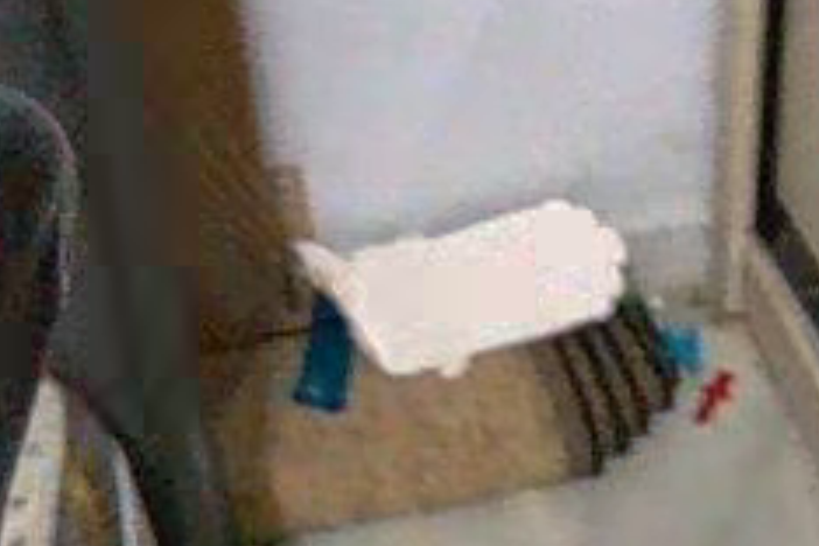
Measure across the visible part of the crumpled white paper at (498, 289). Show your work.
Physical span ≈ 22.5 cm
Edge pixels: (343, 315), (623, 269)
Span in the image = sqrt((623 - 343)^2 + (315 - 269)^2) = 284 px
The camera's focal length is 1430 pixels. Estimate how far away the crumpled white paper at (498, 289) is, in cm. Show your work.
Distance from the camera = focal length * physical span / span in the image = 1430 * 22.5 / 284 = 113.3 cm
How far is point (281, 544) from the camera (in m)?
1.05
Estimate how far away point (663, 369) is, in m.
1.15
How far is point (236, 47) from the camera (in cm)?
107.5
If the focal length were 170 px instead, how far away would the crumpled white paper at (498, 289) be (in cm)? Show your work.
Distance from the camera = focal length * physical span / span in the image = 170 * 22.5 / 284 = 13.5 cm
